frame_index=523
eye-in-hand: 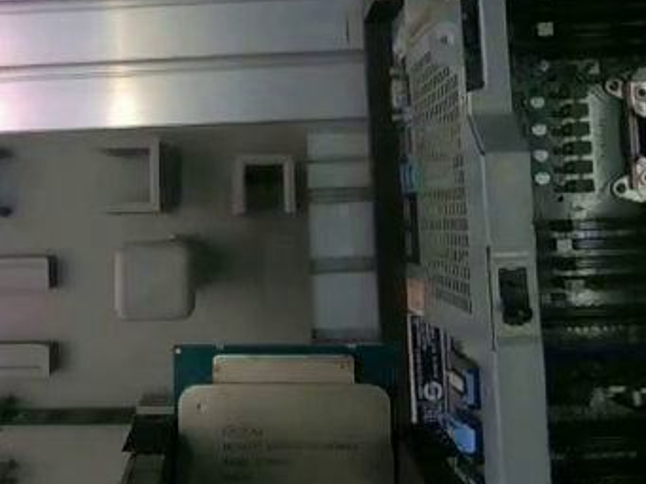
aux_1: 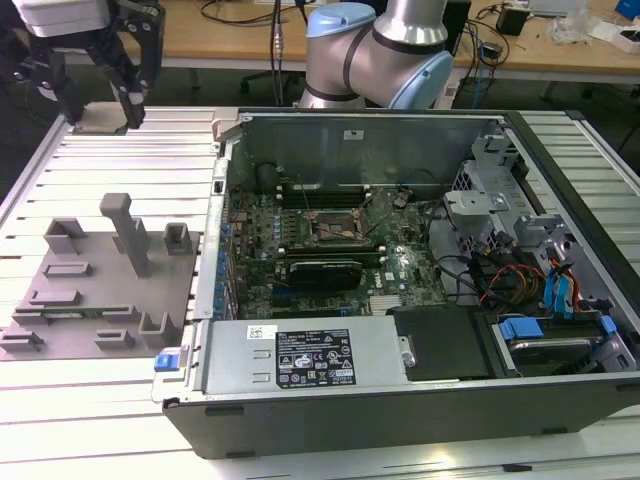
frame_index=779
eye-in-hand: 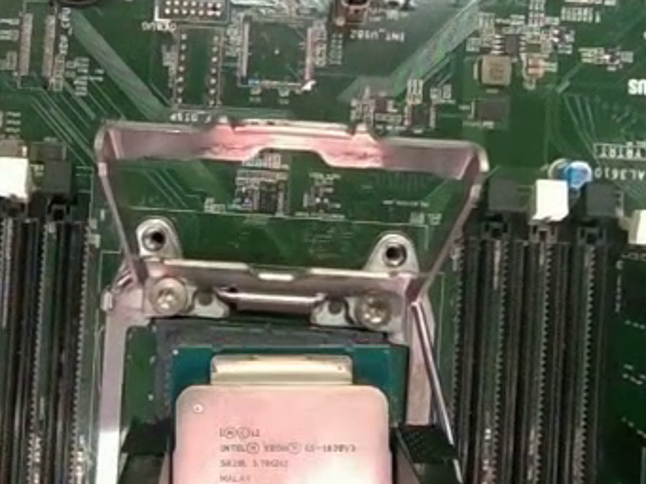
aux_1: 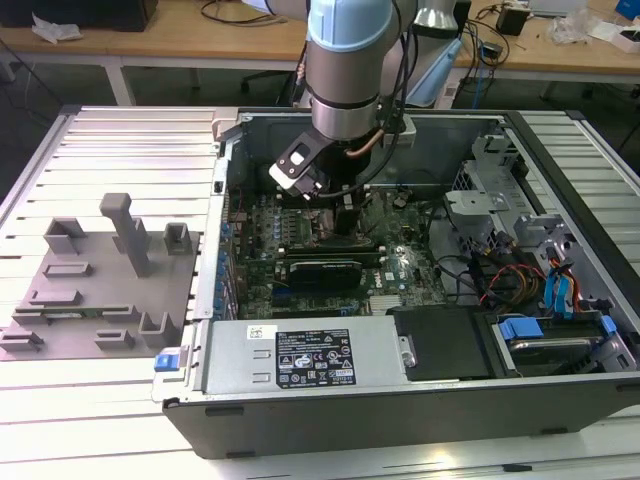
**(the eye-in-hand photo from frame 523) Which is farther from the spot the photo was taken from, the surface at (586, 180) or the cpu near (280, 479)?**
The surface at (586, 180) is further.

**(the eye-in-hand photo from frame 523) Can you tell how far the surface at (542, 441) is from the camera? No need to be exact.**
Estimated at 27 centimetres.

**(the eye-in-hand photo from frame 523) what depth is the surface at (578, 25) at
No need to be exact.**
Somewhere near 42 centimetres.

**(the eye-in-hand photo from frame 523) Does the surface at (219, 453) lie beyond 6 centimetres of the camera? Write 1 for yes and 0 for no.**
1

